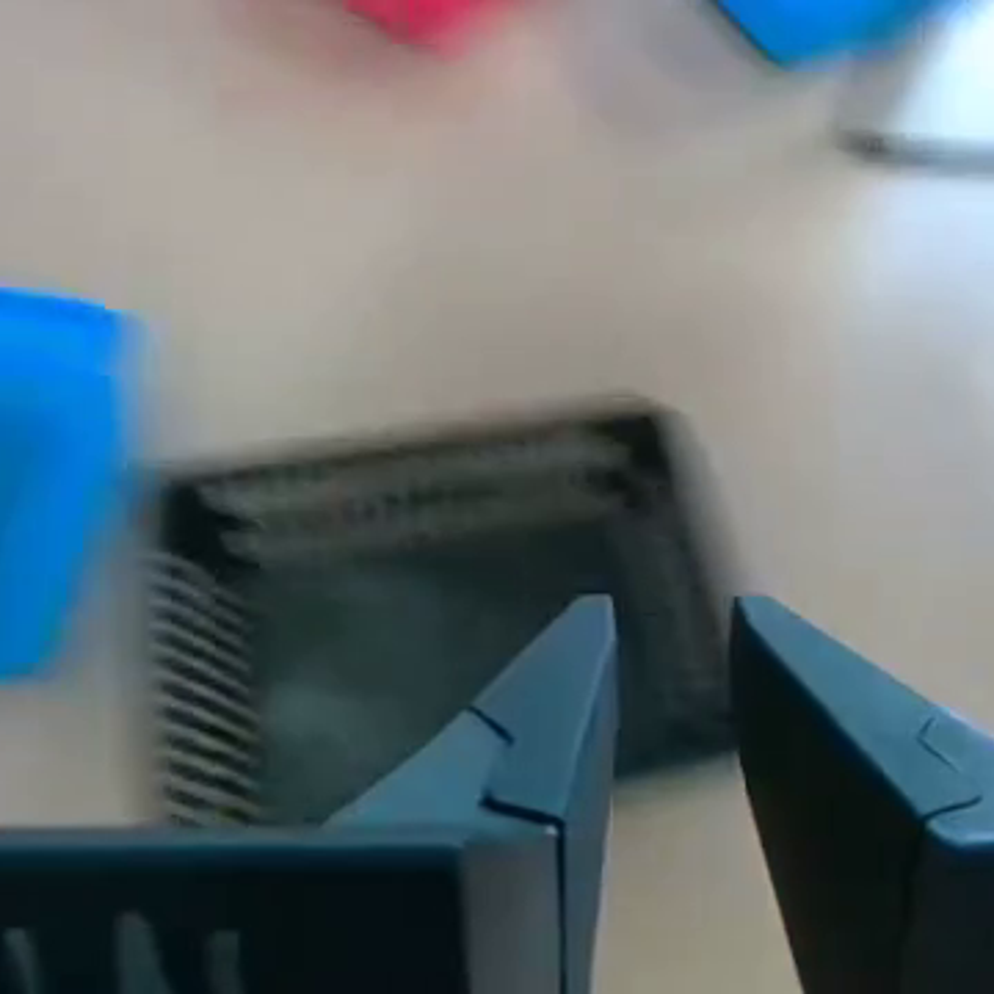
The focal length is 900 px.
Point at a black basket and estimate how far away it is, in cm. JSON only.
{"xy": [365, 567], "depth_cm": 29.5}
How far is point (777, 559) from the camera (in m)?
0.321
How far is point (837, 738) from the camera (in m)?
0.073
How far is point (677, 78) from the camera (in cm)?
43.0
